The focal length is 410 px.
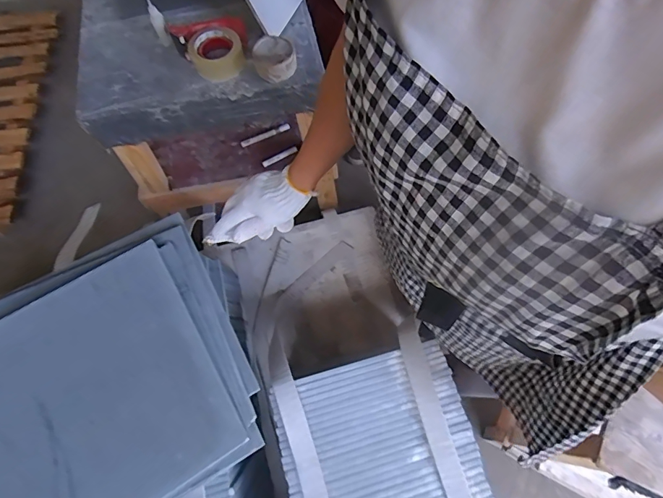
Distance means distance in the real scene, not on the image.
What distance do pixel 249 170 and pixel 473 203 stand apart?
979mm

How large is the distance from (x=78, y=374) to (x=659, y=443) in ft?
2.36

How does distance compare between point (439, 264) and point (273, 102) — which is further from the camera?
point (273, 102)

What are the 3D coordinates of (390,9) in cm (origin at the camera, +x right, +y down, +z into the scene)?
(3.1, -12.4, 20.5)

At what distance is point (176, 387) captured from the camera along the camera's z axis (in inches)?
21.69

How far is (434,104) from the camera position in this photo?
0.20 m

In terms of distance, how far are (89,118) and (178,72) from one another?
197 mm

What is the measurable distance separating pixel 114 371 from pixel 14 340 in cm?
13.2

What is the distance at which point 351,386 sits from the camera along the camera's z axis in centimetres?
71.9

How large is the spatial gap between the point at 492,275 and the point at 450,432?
0.56 m

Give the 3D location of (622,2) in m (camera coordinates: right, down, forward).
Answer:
(0.105, -0.089, 0.140)

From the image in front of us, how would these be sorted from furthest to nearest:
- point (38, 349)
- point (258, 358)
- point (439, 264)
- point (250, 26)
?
point (258, 358) > point (250, 26) > point (38, 349) > point (439, 264)

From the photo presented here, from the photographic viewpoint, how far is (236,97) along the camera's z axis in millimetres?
843

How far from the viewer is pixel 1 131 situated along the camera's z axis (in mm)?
1526

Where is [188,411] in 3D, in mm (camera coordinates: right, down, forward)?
(-178, 202, 534)

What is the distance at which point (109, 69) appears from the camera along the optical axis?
0.84 metres

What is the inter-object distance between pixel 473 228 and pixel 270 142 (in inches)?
40.06

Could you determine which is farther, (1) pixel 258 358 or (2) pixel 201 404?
(1) pixel 258 358

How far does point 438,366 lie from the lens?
28.41 inches

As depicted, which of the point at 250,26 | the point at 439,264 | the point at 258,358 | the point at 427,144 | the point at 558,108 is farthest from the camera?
the point at 258,358

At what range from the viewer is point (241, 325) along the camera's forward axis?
3.474 feet

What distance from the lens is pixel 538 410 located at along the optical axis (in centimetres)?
57.0

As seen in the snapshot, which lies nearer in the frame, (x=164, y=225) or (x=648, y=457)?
(x=648, y=457)
